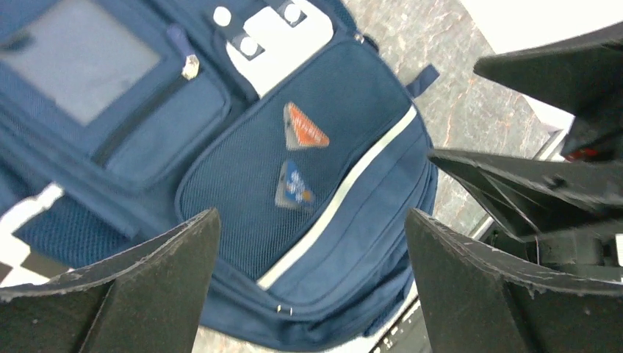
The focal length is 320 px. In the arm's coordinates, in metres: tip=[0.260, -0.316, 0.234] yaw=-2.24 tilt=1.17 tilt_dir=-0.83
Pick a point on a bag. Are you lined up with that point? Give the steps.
Bag: at (278, 137)
Going straight down, the gripper lands at: (264, 234)
Error right in the picture: about 0.009 m
Error up in the picture: about 0.082 m
Picture right, in the arm's axes = (cos(yaw), sin(yaw)) = (cos(-2.24), sin(-2.24)) = (-0.620, -0.784)
Picture up, in the arm's axes = (-sin(yaw), cos(yaw)) = (0.784, -0.620)
Move = error right * picture right + error up * picture up = 0.009 * (-0.620, -0.784) + 0.082 * (0.784, -0.620) = (0.059, -0.058) m
New position = tip + move = (0.260, -0.316) + (0.059, -0.058) = (0.319, -0.374) m
Distance to move = sqrt(0.059^2 + (-0.058)^2) = 0.083 m
Lined up (within 0.02 m)? 0.083 >= 0.02, so no
